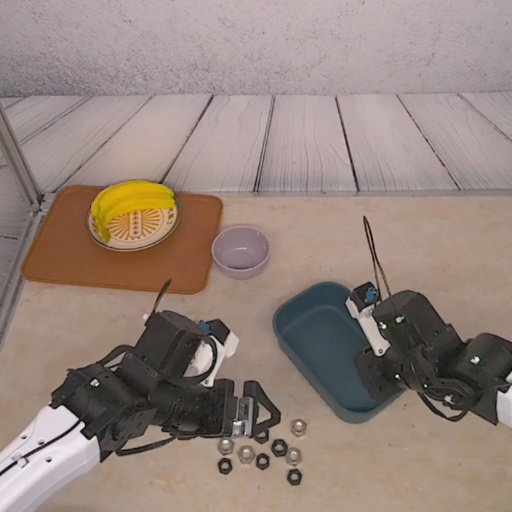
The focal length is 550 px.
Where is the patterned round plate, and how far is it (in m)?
(138, 230), 1.158 m
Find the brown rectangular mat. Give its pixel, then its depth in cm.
(63, 248), 112.9 cm
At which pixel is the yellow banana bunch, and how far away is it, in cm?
(110, 201), 115.1 cm
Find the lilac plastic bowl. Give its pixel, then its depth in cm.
(238, 252), 109.0 cm
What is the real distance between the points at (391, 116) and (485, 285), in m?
0.383
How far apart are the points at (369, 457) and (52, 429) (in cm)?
53.7
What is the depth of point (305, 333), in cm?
100.5
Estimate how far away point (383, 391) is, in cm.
72.2
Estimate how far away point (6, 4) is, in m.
0.937
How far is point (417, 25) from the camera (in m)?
0.972
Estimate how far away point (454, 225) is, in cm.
118.4
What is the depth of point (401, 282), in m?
1.108
